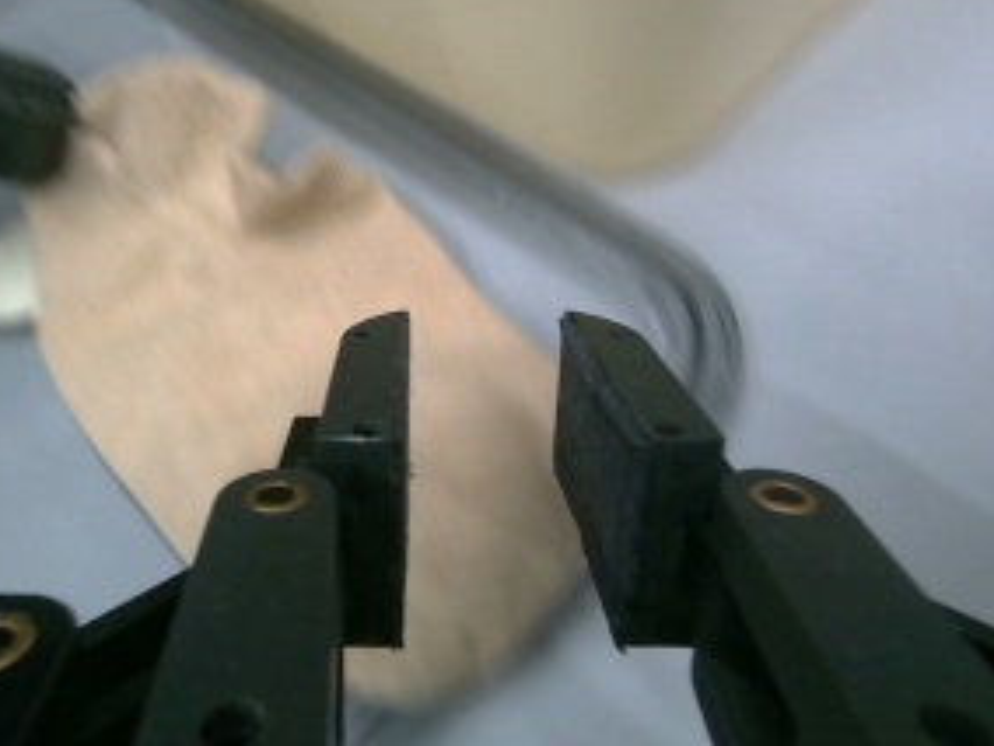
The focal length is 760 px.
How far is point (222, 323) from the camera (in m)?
0.168
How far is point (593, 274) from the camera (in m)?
0.163
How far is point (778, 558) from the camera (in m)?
0.061
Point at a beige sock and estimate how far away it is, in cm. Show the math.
Location: (260, 306)
Edges: (154, 519), (434, 239)
Span in the image = sqrt((434 - 154)**2 + (519 - 239)**2) = 396 px
Physical span ~ 8.3 cm
Distance from the camera = focal length * physical span / span in the image = 760 * 8.3 / 396 = 15.9 cm
